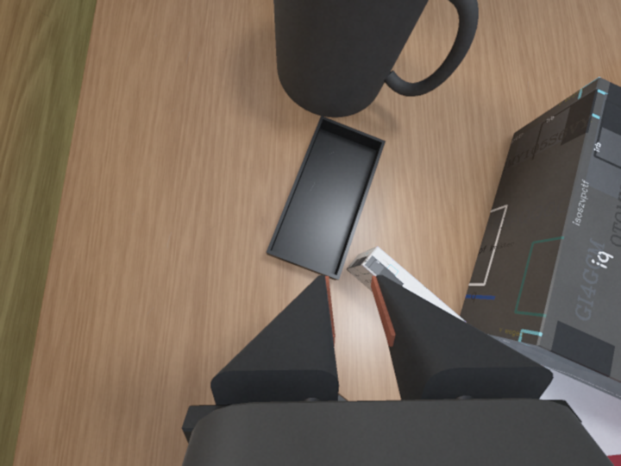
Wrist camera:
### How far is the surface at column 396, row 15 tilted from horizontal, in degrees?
89

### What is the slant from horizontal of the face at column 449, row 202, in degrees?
0

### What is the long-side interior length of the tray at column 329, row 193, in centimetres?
11.2

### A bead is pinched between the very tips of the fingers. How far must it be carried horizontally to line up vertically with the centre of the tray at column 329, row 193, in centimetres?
6.7

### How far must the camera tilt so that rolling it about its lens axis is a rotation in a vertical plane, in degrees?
78

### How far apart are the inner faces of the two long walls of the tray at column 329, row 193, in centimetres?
5.1

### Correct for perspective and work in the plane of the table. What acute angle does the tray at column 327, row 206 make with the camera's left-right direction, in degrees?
70

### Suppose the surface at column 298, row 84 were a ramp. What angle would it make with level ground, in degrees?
89

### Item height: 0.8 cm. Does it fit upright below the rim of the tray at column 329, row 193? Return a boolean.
true

